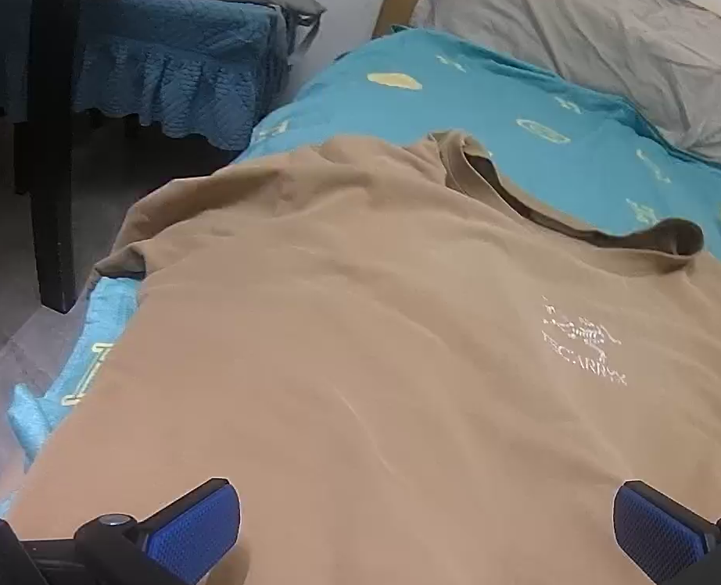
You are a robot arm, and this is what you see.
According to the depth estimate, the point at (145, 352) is 9.8 in from the camera.
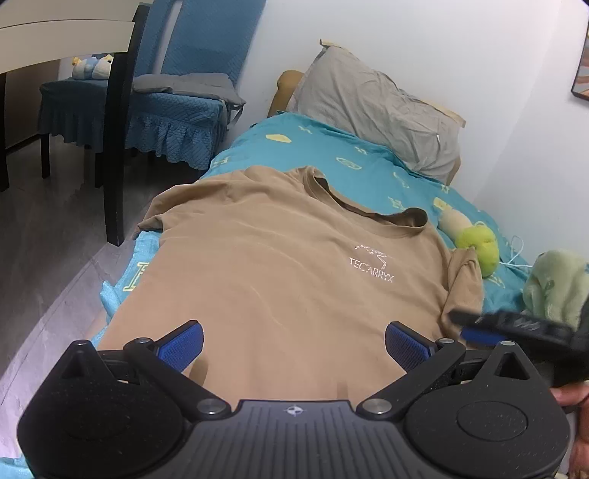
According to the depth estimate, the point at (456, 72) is 37.5 in from the camera.
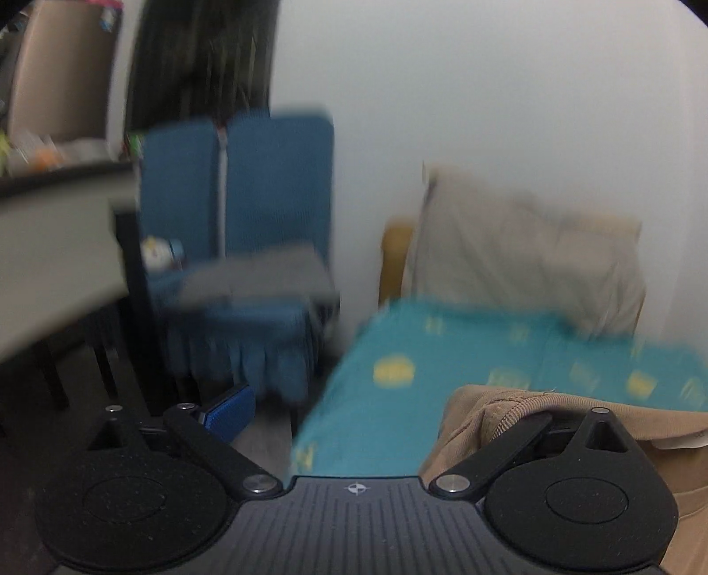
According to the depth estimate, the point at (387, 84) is 30.9 in from the camera.
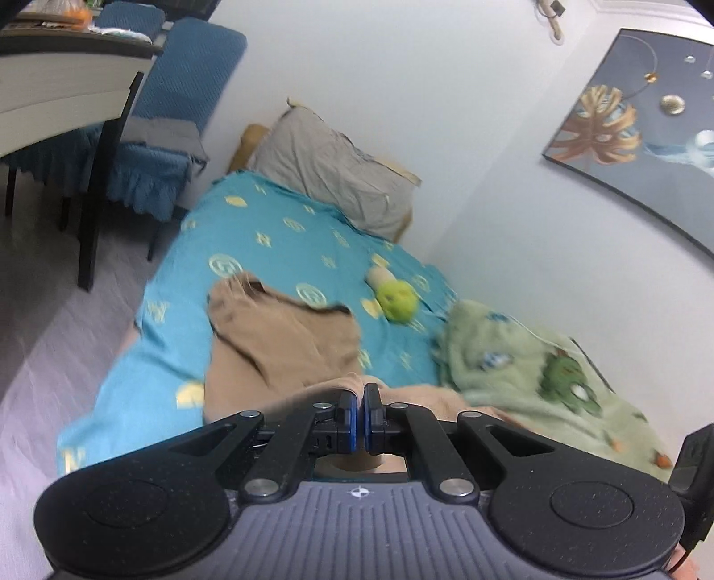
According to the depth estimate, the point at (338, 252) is 41.2 in from the camera.
